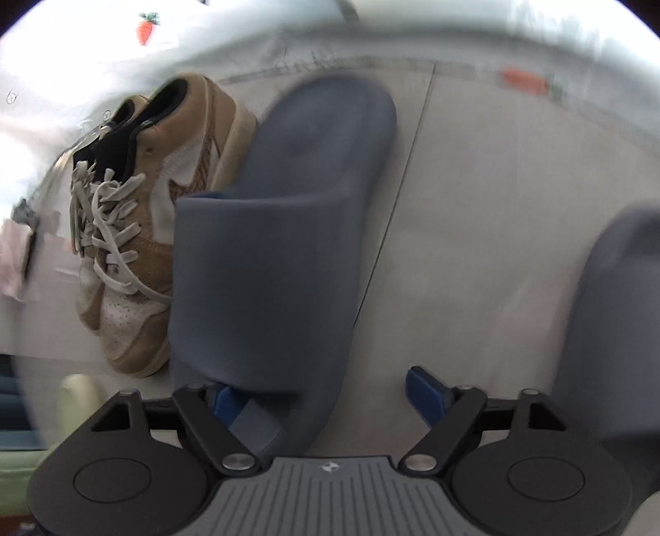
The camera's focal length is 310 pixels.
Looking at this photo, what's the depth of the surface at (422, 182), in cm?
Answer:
Approximately 20.1 centimetres.
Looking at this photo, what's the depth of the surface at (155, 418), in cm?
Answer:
Approximately 7.7 centimetres.
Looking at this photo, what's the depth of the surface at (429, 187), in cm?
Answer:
Approximately 19.9 centimetres.
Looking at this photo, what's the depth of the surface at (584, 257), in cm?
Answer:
Approximately 14.6 centimetres.
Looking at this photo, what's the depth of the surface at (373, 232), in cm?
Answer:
Approximately 21.1 centimetres.
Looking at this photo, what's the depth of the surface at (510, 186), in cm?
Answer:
Approximately 17.4 centimetres.
